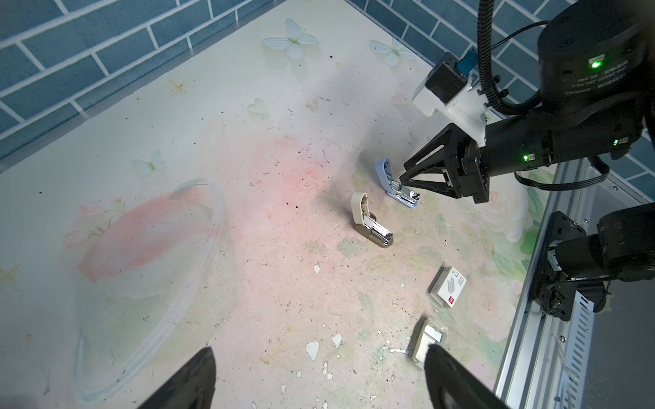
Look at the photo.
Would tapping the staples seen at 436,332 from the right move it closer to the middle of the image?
yes

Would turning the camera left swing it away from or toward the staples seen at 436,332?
away from

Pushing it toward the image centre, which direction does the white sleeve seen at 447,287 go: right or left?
left

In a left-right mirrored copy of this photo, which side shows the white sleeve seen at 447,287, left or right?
left

